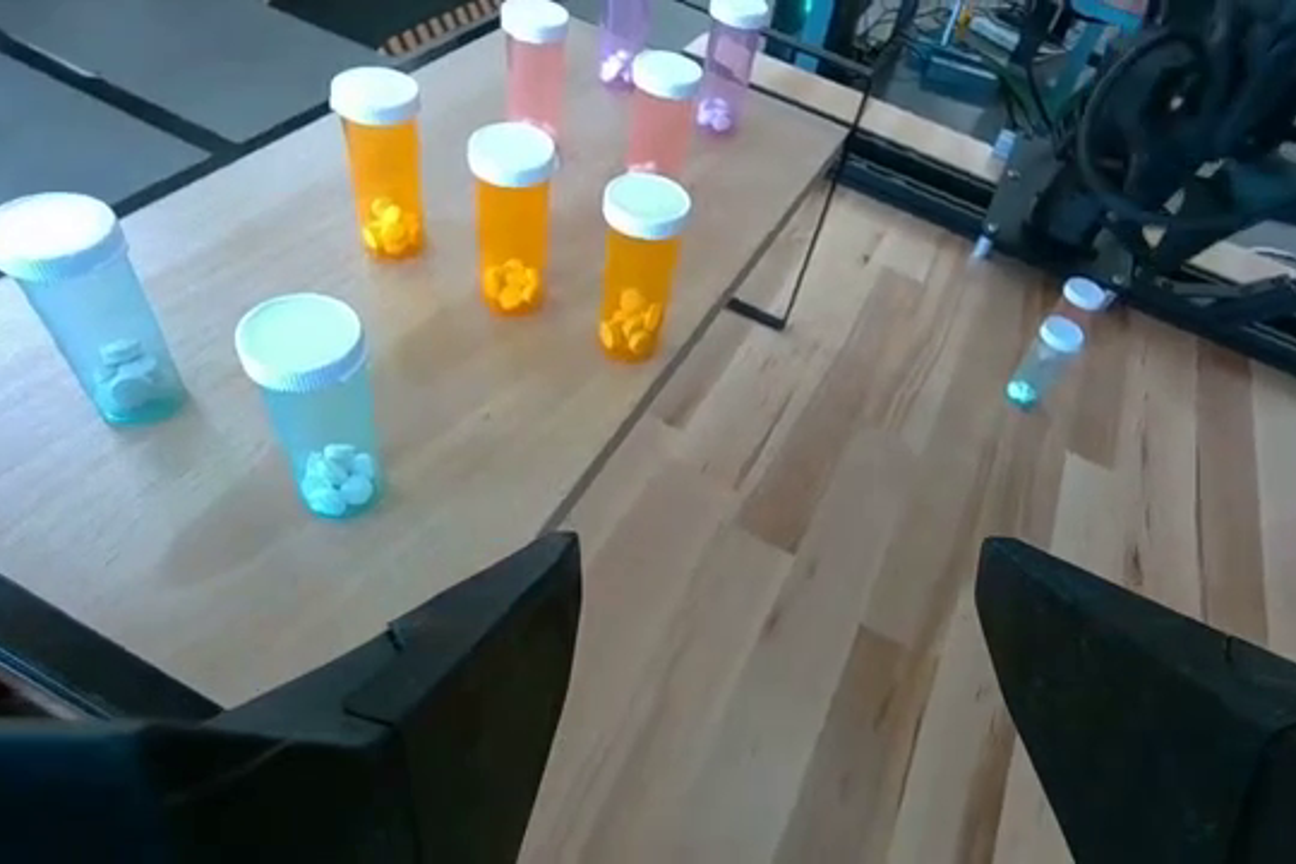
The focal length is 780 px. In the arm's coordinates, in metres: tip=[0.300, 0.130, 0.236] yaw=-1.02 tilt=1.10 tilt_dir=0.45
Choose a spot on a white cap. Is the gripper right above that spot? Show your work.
White cap: at (301, 346)
Where the gripper would land: below the picture
Error right in the picture ≈ -0.102 m
Error up in the picture ≈ 0.075 m
Picture right, in the arm's axes = (cos(yaw), sin(yaw)) = (cos(-1.02), sin(-1.02)) = (0.523, -0.852)
Picture up, in the arm's axes = (-sin(yaw), cos(yaw)) = (0.852, 0.523)
Move = error right × picture right + error up × picture up = -0.102 × (0.523, -0.852) + 0.075 × (0.852, 0.523) = (0.011, 0.126) m
Goal = tip + move = (0.300, 0.130) + (0.011, 0.126) = (0.311, 0.256) m
Distance to move = √(0.011² + 0.126²) = 0.126 m
Lined up (within 0.02 m)? 0.126 ≥ 0.02, so no
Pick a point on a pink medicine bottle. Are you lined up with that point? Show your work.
Pink medicine bottle: at (536, 80)
Where the gripper would land: below the picture
Error right in the picture ≈ -0.080 m
Error up in the picture ≈ 0.271 m
Picture right, in the arm's axes = (cos(yaw), sin(yaw)) = (cos(-1.02), sin(-1.02)) = (0.523, -0.852)
Picture up, in the arm's axes = (-sin(yaw), cos(yaw)) = (0.852, 0.523)
Move = error right × picture right + error up × picture up = -0.080 × (0.523, -0.852) + 0.271 × (0.852, 0.523) = (0.189, 0.210) m
Goal = tip + move = (0.300, 0.130) + (0.189, 0.210) = (0.489, 0.340) m
Distance to move = √(0.189² + 0.210²) = 0.283 m
Lined up (within 0.02 m)? 0.283 ≥ 0.02, so no
